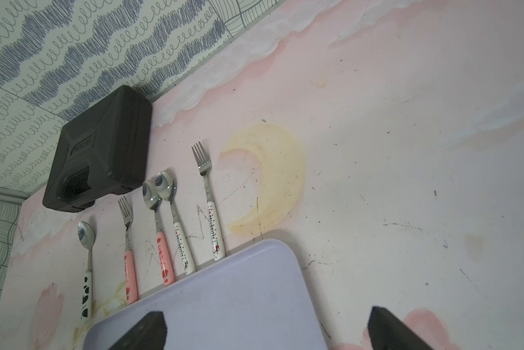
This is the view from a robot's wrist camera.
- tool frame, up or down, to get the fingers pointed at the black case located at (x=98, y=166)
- It's down in the gripper's frame.
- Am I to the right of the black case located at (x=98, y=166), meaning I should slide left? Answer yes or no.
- yes
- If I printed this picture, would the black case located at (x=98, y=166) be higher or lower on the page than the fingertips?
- The black case located at (x=98, y=166) is higher in the picture.
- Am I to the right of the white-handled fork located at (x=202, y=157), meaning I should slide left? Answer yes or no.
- yes
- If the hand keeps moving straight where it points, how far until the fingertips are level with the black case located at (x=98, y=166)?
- It's 30.0 cm.
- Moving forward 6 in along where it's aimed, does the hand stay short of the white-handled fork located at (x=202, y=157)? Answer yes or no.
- yes
